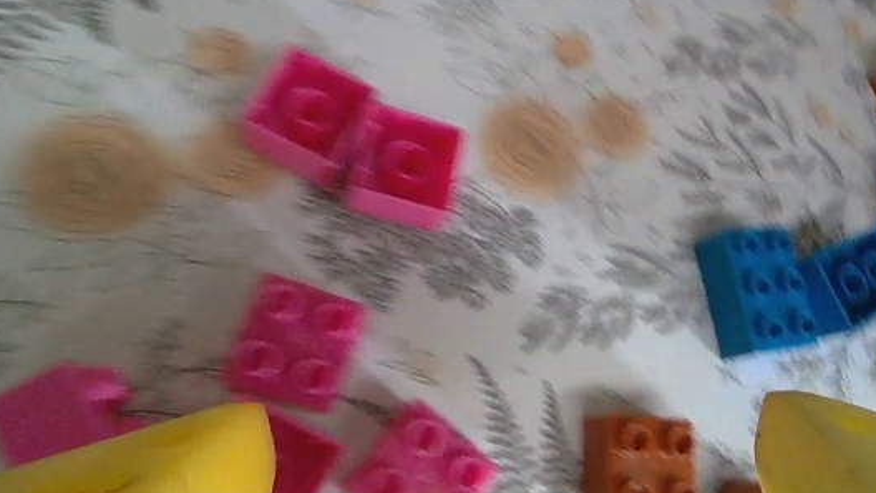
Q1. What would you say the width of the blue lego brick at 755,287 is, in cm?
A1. Around 3.6 cm

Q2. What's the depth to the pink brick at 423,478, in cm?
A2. Around 17.4 cm

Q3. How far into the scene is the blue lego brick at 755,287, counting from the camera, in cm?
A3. Around 23.8 cm

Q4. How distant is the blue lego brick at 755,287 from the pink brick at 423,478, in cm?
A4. Around 13.8 cm

